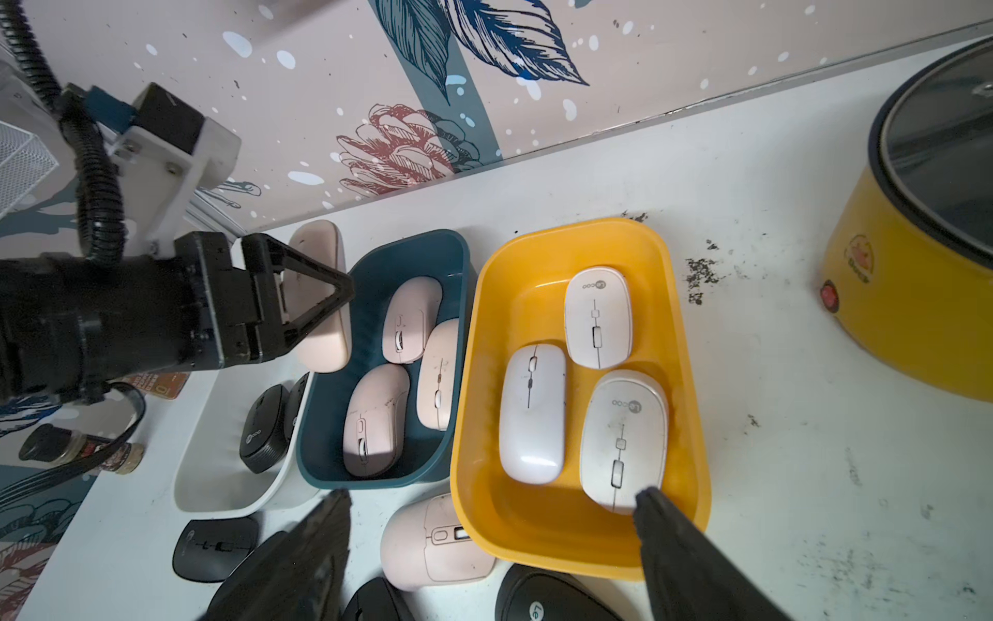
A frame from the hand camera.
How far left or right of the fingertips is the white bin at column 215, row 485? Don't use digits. Thirty-one centimetres to the left
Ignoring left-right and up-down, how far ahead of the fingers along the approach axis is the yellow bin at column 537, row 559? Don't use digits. Six centimetres
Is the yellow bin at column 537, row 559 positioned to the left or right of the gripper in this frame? Right
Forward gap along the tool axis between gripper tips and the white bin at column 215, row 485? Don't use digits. Nineteen centimetres
